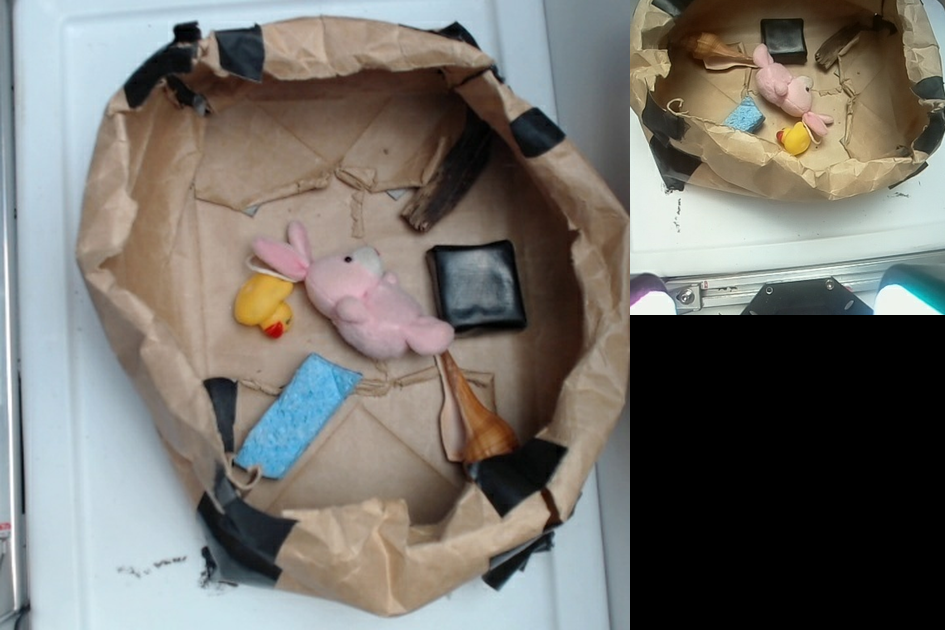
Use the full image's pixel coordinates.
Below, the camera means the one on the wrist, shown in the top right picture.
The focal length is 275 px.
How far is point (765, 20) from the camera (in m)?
0.294
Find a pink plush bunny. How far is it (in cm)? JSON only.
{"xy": [783, 87], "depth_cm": 26.8}
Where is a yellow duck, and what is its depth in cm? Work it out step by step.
Pixel: (796, 140)
Endpoints: (784, 145), (808, 132)
Apparent span = √((808 − 784)² + (145 − 132)²) = 27 px
True span ≈ 2.8 cm
Depth = focal length × true span ÷ apparent span = 275 × 2.8 ÷ 27 = 28.5 cm
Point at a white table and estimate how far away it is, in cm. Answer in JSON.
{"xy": [789, 227], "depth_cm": 29.0}
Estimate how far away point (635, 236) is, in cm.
29.1
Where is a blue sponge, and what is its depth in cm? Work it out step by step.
Pixel: (746, 116)
Endpoints: (735, 108), (758, 129)
Apparent span = √((758 − 735)² + (129 − 108)²) = 31 px
True span ≈ 3.1 cm
Depth = focal length × true span ÷ apparent span = 275 × 3.1 ÷ 31 = 27.5 cm
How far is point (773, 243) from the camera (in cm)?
28.9
